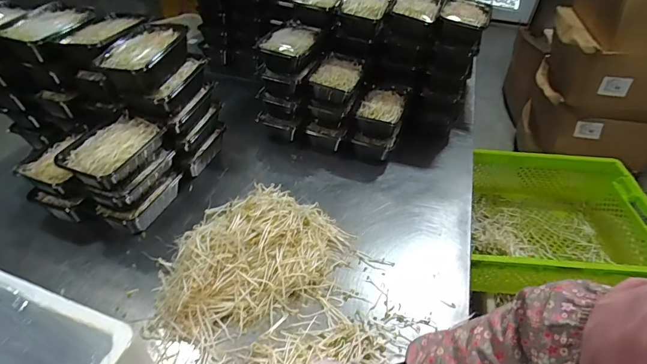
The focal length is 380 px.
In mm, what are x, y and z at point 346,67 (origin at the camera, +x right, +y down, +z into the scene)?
(58, -287, 952)

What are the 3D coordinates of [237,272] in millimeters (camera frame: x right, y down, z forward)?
(-146, 153, 644)

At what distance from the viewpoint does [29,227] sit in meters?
0.782

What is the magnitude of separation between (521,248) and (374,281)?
1.899ft

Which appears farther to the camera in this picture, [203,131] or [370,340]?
[203,131]

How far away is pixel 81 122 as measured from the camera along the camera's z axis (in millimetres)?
832

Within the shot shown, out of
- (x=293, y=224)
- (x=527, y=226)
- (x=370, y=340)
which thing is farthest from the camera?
(x=527, y=226)

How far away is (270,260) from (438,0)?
782mm

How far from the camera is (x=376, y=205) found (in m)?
0.876

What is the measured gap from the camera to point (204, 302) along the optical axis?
0.633 metres

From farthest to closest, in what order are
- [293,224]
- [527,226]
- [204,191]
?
[527,226], [204,191], [293,224]

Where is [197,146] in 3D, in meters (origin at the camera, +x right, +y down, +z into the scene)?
(-0.297, -0.083, 0.890)

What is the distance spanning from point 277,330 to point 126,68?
1.744ft

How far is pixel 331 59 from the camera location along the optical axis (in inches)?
38.28

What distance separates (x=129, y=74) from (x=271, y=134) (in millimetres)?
416

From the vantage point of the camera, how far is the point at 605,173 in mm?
1168

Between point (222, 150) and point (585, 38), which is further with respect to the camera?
point (585, 38)

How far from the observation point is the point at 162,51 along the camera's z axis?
72.0cm

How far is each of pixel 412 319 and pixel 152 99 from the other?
0.626m

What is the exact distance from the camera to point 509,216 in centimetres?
118.0

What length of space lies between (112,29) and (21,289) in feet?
1.750

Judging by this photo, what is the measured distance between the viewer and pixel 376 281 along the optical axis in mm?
724
